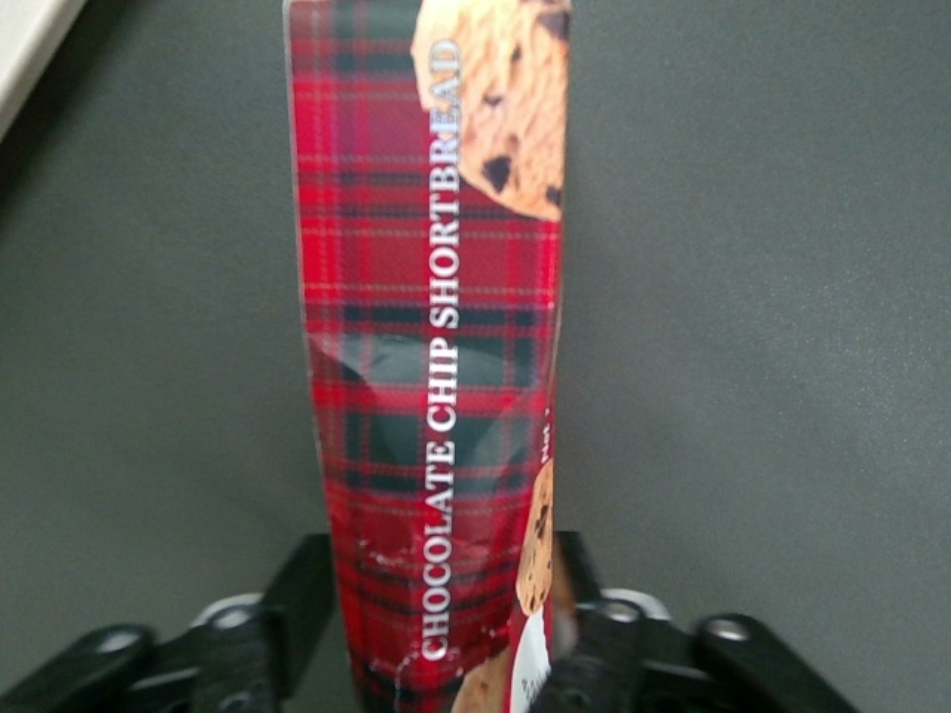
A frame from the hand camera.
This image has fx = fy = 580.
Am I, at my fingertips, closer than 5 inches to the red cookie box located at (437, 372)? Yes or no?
yes
